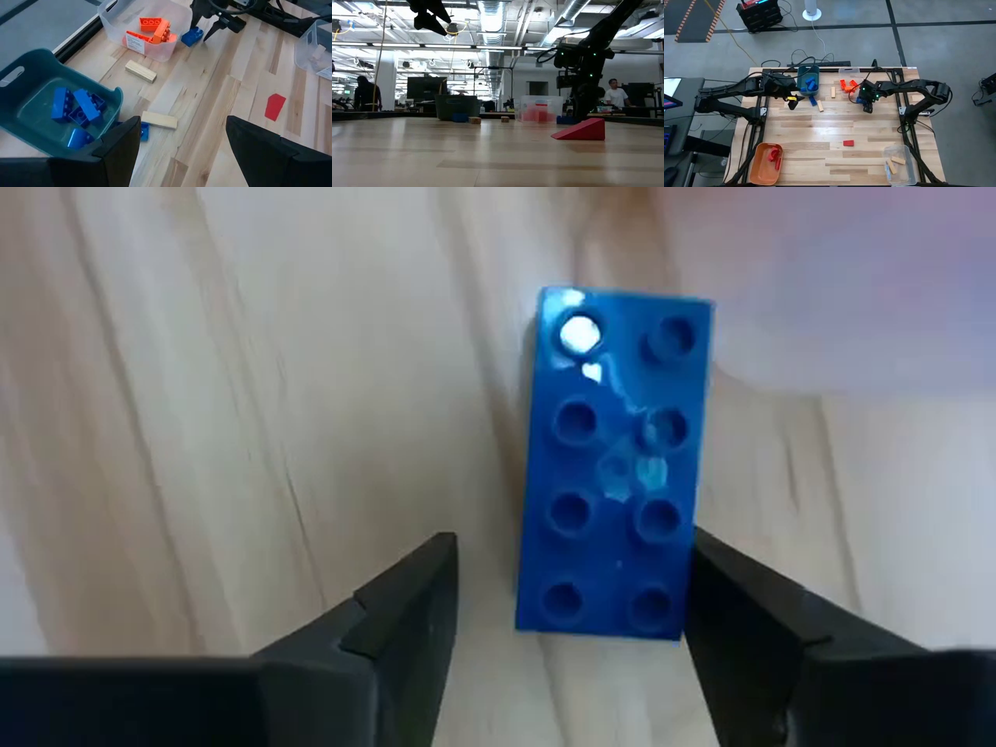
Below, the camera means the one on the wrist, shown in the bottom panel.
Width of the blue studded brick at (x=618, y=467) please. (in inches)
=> 1.2
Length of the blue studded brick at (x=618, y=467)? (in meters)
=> 0.062
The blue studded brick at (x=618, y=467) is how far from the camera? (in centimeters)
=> 9.1
